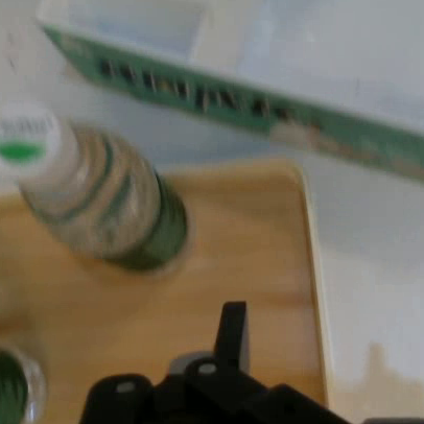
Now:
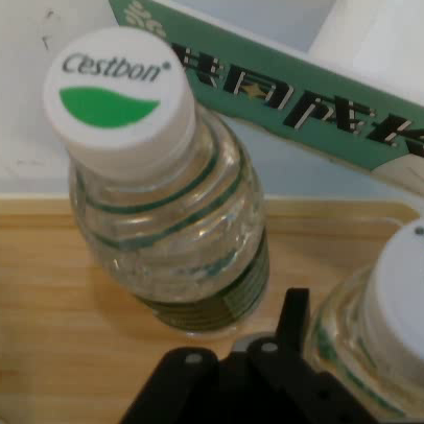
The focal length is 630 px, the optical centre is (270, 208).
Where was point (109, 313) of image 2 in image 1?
[86, 267]
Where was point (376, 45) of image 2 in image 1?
[262, 33]
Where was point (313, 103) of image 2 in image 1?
[206, 93]
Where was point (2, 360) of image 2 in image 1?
[17, 310]
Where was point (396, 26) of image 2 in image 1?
[276, 15]
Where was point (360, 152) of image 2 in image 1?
[253, 123]
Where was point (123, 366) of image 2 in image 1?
[102, 302]
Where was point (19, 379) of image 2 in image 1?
[31, 322]
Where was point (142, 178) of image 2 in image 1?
[51, 185]
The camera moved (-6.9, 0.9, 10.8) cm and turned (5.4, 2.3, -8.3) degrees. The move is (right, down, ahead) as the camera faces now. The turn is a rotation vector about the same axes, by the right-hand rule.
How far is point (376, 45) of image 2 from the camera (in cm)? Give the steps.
Same point in image 1: (262, 33)
Lens distortion: small
Without the rotation = (262, 33) rotated by (-5.4, -2.3, 8.3) degrees = (258, 94)
Shift in x = 258 − 376 = -118 px
Pixels from centre = 258 − 270 = -12 px
Depth = (focal length × move right − pixels from centre × move ahead) ÷ shift = (630 × (-6.9) − (-12) × 10.8) ÷ (-118) = (-4347 − (-129.6)) ÷ (-118) = -4217.4 ÷ (-118) = 35.7 cm
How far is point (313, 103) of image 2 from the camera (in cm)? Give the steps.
Same point in image 1: (206, 93)
Lens distortion: small
Without the rotation = (206, 93) rotated by (-5.4, -2.3, 8.3) degrees = (194, 143)
Shift in x = 194 − 313 = -119 px
Pixels from centre = 194 − 270 = -76 px
Depth = (focal length × move right − pixels from centre × move ahead) ÷ shift = (630 × (-6.9) − (-76) × 10.8) ÷ (-119) = (-4347 − (-820.8)) ÷ (-119) = -3526.2 ÷ (-119) = 29.6 cm
